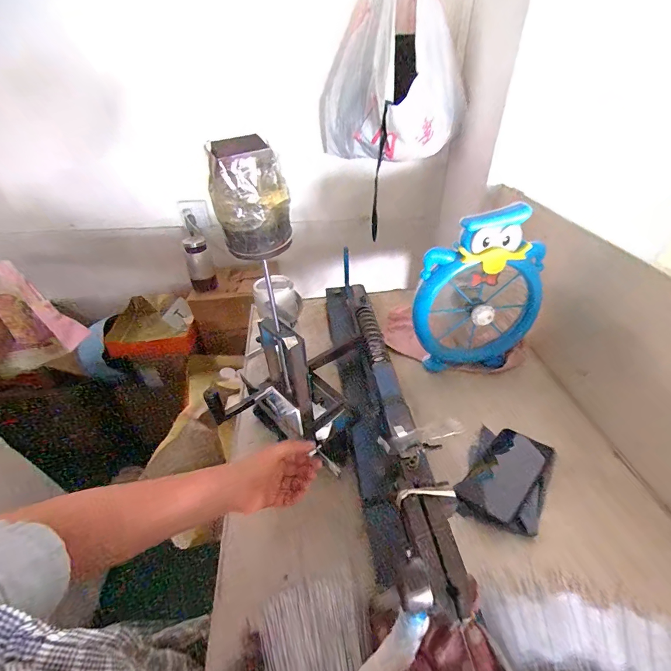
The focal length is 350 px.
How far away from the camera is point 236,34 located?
488 mm

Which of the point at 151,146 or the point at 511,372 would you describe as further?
the point at 151,146

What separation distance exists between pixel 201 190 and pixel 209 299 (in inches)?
13.31

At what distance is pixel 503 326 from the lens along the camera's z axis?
0.761m

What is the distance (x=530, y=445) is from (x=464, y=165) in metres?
0.854

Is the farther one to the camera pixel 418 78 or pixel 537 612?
pixel 418 78

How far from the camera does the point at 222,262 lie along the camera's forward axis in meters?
1.323

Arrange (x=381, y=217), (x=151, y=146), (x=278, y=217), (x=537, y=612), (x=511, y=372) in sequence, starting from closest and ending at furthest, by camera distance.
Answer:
(x=278, y=217) → (x=537, y=612) → (x=511, y=372) → (x=151, y=146) → (x=381, y=217)

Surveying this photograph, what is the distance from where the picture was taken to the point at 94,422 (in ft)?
3.760

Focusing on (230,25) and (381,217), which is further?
(381,217)

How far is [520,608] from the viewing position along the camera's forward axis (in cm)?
33.9

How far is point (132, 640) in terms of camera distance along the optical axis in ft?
0.871

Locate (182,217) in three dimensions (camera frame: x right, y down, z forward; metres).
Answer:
(-0.510, -0.393, 1.167)

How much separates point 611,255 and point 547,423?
300 mm

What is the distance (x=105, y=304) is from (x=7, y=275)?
0.919m

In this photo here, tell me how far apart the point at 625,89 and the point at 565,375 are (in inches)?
30.62

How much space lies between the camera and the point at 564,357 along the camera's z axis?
618 millimetres

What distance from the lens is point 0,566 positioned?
224mm

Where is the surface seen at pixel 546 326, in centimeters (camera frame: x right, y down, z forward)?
(39.8, -1.7, 65.9)

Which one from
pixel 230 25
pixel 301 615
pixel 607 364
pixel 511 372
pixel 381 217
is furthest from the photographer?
pixel 381 217

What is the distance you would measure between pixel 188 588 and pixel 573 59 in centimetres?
123.9

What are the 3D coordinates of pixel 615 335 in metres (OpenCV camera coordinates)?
(0.451, 0.000, 0.562)

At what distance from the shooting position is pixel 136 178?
1.063m
